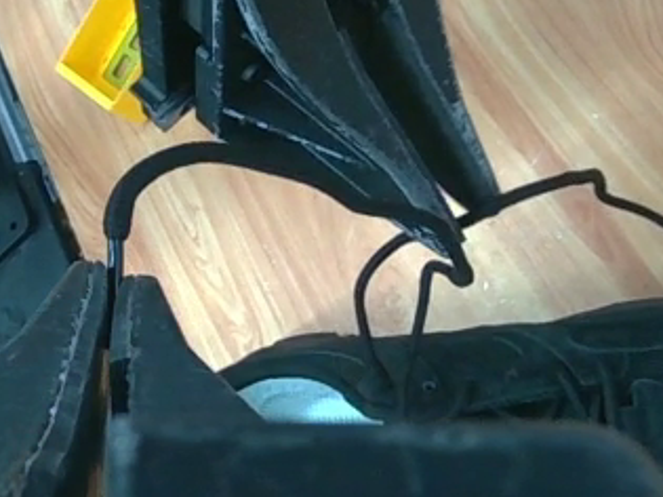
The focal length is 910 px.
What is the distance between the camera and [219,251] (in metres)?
0.529

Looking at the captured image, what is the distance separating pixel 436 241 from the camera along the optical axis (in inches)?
10.85

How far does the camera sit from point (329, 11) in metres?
0.216

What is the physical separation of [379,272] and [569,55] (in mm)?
139

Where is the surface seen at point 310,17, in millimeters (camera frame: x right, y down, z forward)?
(-5, -54, 213)

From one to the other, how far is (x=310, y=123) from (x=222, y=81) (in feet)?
0.106

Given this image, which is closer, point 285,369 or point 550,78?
point 285,369

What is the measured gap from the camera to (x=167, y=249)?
1.797ft

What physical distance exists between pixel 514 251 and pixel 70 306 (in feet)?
1.162

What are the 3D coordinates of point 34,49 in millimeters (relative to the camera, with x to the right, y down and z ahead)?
(-216, -145, 628)

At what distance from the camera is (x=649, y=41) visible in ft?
1.422

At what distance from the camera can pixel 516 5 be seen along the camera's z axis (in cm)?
46.3

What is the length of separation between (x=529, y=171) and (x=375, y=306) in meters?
0.101

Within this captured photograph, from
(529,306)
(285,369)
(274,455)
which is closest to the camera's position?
(274,455)

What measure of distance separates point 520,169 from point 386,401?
6.02 inches

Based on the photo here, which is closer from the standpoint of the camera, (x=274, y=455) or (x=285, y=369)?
(x=274, y=455)

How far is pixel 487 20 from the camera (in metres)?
0.470

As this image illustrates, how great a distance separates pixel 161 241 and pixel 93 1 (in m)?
0.187

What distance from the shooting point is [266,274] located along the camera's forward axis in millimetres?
513

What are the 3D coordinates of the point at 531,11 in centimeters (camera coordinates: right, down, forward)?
(9.5, -11.6, 46.0)

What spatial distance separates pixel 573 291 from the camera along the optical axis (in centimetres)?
43.7

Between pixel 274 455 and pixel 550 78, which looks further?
pixel 550 78

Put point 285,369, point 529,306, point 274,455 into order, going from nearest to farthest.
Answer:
1. point 274,455
2. point 285,369
3. point 529,306
